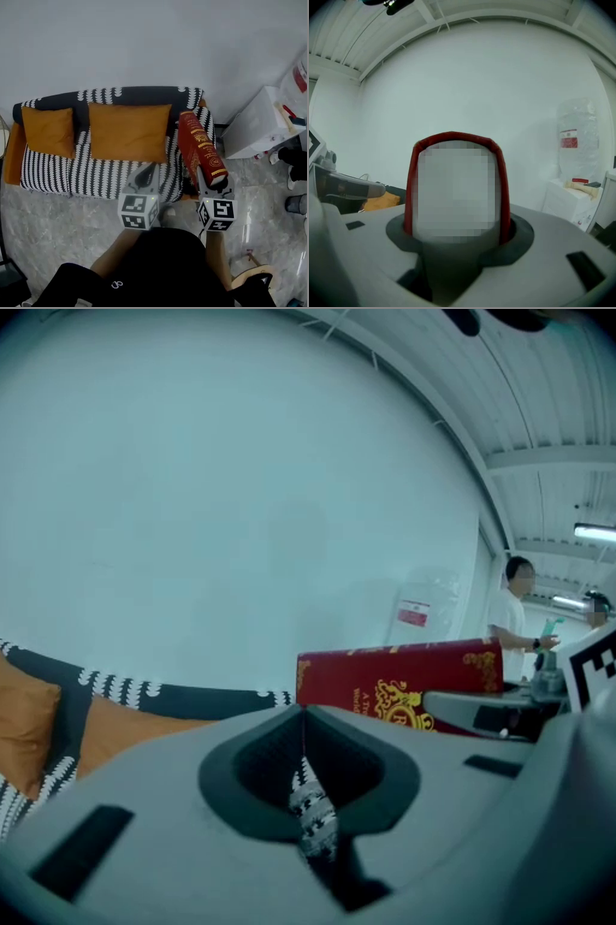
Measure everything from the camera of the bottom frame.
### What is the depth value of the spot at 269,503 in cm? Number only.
52.9

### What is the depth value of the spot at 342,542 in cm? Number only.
67.0

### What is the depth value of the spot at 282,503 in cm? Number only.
54.6

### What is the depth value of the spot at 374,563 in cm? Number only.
75.9

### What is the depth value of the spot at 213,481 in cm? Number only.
44.1

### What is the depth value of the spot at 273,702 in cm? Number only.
63.1

